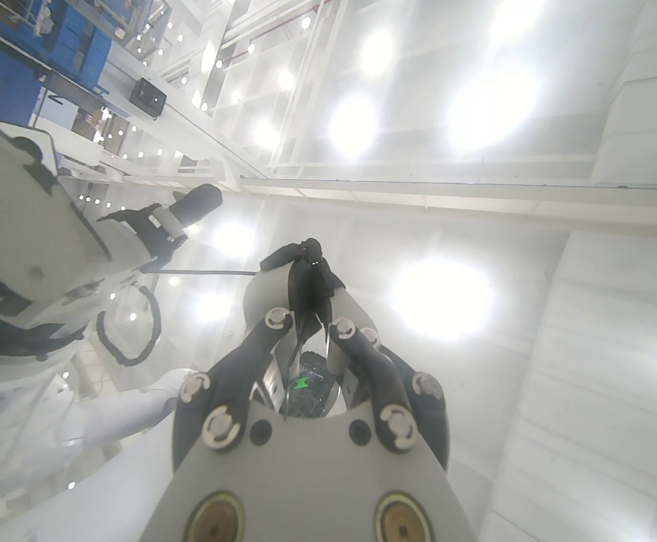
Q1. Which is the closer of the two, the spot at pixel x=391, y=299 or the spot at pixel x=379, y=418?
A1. the spot at pixel x=379, y=418

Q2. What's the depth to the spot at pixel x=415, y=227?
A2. around 260 centimetres

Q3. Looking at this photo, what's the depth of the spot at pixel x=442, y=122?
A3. around 242 centimetres

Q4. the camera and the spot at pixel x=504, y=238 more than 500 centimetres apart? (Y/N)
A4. N

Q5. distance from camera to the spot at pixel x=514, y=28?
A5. around 214 centimetres

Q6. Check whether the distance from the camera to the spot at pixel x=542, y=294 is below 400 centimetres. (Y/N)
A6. Y

